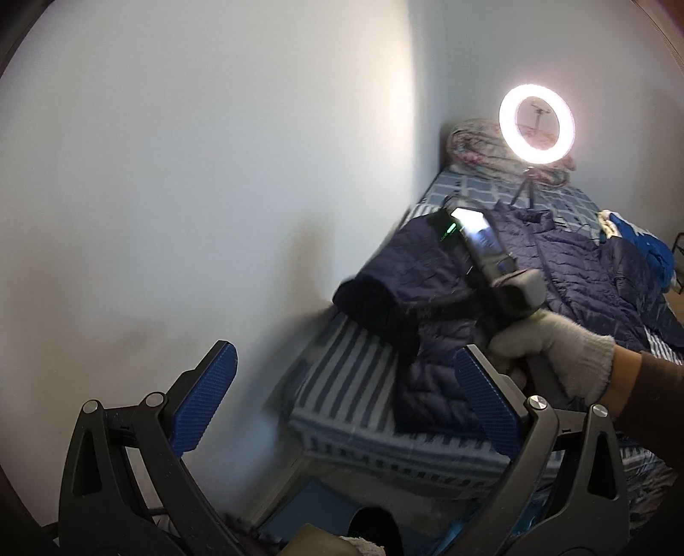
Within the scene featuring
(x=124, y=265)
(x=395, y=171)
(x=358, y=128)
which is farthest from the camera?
(x=395, y=171)

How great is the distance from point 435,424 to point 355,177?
0.403 metres

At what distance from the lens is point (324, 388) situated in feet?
1.108

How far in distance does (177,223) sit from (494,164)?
4.686 ft

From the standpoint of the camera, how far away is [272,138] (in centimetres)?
24.3

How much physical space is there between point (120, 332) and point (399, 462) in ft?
1.124

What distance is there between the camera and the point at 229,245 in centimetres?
23.4

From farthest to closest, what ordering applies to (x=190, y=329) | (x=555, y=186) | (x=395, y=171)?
(x=555, y=186) → (x=395, y=171) → (x=190, y=329)

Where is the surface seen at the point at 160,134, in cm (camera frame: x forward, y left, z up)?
(13.6, 12.9, 9.9)

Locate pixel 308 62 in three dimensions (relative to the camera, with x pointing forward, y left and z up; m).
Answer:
(0.244, 0.039, 0.256)

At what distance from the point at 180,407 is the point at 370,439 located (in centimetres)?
28.5

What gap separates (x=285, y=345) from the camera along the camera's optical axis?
36.3cm

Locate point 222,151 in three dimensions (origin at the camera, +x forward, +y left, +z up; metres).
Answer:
(0.195, 0.102, 0.105)

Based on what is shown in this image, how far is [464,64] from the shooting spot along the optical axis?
44.95 inches

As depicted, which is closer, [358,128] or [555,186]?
[358,128]

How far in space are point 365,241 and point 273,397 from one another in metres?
0.357

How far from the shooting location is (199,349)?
0.732 feet

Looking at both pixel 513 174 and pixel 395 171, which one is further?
pixel 513 174

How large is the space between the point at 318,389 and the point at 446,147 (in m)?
1.514

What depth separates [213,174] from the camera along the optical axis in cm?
19.5

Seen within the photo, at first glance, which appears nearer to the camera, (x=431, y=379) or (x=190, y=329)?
(x=190, y=329)

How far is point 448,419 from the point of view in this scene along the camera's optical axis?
0.865 feet

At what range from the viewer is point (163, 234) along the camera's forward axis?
166 millimetres
